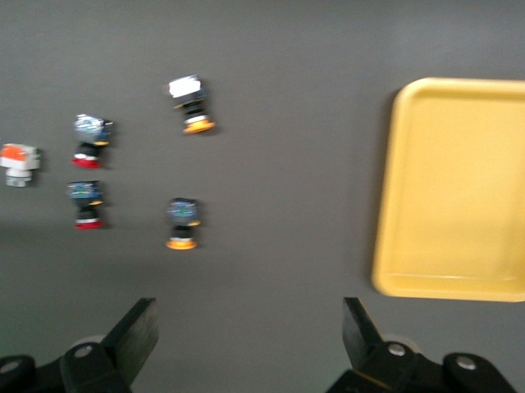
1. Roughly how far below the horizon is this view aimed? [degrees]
~77 degrees
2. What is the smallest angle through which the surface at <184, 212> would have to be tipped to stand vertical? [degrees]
~79 degrees
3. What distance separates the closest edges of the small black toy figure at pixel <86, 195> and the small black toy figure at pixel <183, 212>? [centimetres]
~11.0 centimetres
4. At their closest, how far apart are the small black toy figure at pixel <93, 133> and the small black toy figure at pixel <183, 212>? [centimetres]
~12.2 centimetres
